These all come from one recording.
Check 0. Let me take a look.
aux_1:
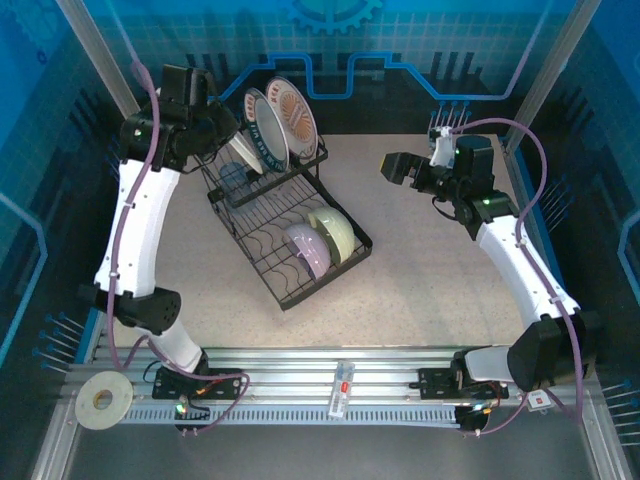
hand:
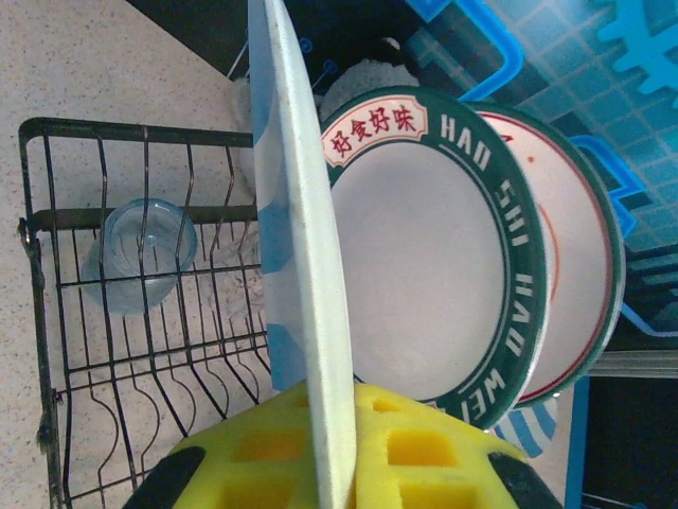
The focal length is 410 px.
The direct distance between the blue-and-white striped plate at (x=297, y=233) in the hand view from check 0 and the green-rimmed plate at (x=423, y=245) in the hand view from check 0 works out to 6.8 inches.
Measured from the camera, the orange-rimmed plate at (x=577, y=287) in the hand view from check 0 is 8.7 inches away.
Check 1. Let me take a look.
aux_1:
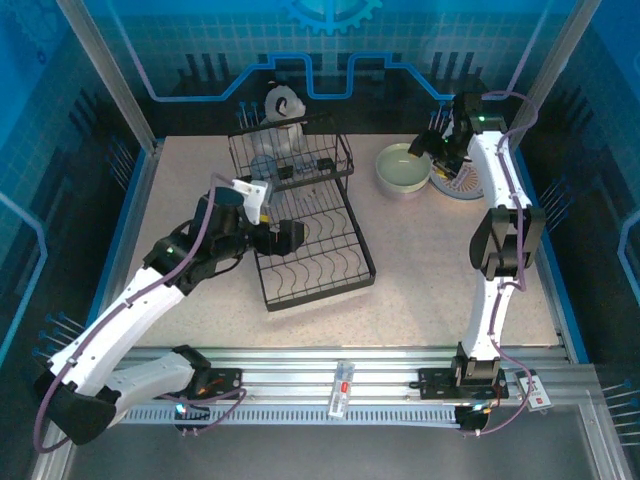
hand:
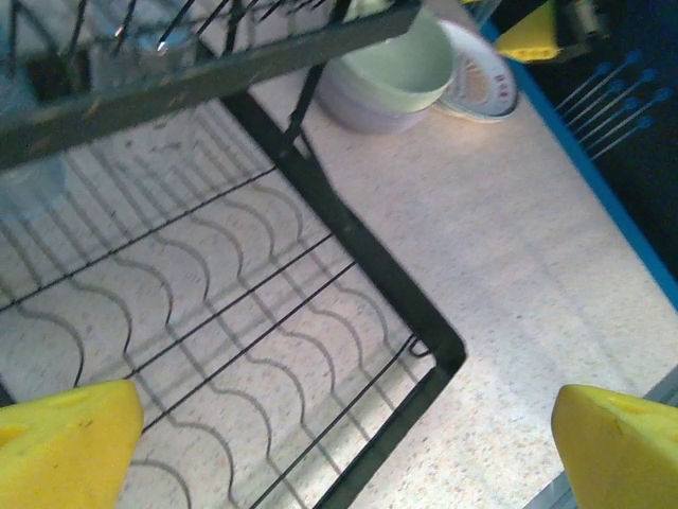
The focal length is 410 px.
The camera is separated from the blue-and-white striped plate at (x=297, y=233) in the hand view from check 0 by 2.4 inches.
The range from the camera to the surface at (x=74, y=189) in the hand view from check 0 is 16.7 inches.
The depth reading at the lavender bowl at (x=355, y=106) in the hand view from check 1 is 18.1 inches.
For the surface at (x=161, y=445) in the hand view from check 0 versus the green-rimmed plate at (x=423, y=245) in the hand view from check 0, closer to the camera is the green-rimmed plate at (x=423, y=245) in the hand view from check 0.
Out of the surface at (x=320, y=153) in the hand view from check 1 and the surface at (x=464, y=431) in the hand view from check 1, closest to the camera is the surface at (x=464, y=431) in the hand view from check 1.
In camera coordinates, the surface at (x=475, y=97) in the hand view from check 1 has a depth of 24.0 inches.
